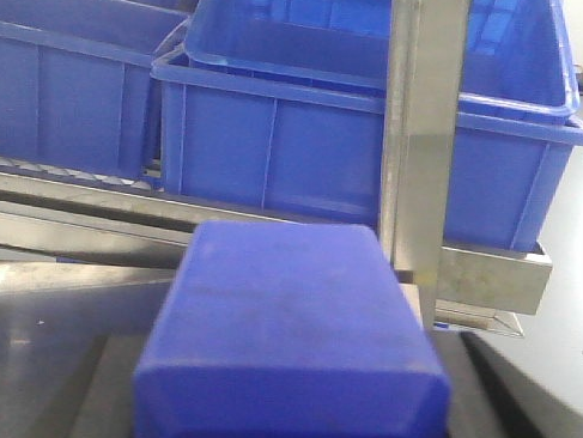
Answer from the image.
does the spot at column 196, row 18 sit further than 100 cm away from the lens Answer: no
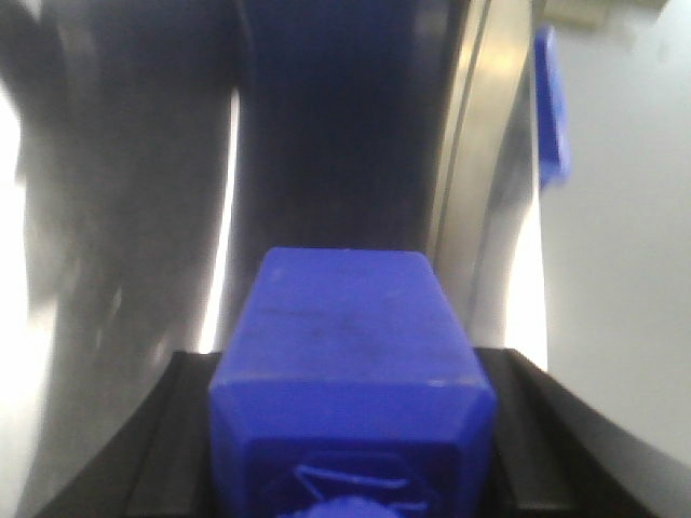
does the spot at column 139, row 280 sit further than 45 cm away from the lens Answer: no
